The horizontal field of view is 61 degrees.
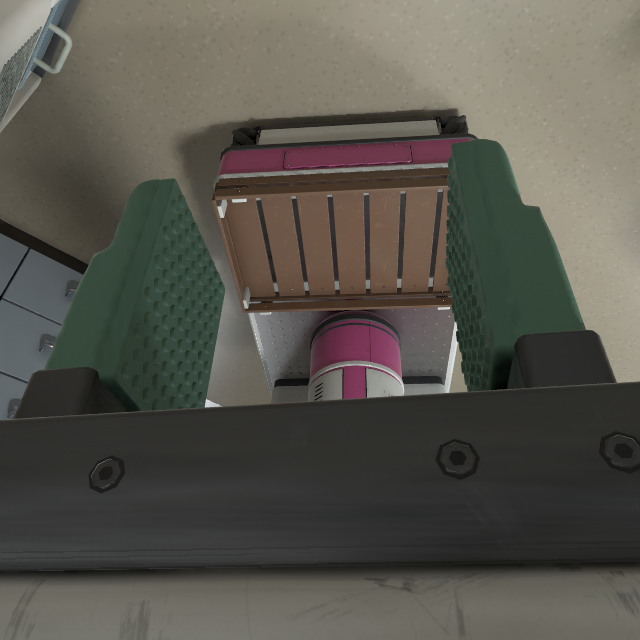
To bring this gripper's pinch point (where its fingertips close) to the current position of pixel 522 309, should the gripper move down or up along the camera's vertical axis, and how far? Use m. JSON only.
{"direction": "down", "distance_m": 0.021}

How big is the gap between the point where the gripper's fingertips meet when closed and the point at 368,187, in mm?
900

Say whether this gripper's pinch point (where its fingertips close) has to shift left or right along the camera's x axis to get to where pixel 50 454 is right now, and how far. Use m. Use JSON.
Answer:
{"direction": "left", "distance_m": 0.036}

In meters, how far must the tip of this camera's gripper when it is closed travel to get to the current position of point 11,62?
0.839

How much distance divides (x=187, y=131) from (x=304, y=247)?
40.5 cm

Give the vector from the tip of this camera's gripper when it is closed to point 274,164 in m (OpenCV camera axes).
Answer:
(-0.091, -0.287, 0.948)

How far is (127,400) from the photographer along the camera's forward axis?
3.66 inches

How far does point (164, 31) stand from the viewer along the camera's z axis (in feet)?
3.584

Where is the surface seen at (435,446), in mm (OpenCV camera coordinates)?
(14, 15, 63)

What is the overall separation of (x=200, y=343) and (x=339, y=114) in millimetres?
1186

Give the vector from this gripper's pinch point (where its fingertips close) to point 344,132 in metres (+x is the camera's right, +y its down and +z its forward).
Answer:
(0.051, -0.373, 1.011)

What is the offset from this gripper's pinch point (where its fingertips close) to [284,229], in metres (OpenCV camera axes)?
(-0.075, -0.166, 0.998)

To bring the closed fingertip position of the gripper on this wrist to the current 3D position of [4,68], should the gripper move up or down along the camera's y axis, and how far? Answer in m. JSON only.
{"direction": "up", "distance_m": 0.324}

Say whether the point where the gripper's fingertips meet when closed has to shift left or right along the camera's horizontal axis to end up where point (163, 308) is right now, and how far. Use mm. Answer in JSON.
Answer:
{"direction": "left", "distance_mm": 32}

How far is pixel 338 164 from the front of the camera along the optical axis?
41.49 inches

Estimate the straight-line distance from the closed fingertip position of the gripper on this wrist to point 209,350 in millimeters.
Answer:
40

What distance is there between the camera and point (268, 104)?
120.1 cm

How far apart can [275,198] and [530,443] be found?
3.429 ft

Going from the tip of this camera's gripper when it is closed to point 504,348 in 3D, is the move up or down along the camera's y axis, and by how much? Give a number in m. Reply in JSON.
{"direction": "down", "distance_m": 0.027}

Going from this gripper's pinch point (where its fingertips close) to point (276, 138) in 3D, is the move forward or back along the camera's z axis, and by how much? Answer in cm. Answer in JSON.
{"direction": "forward", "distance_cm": 101.7}
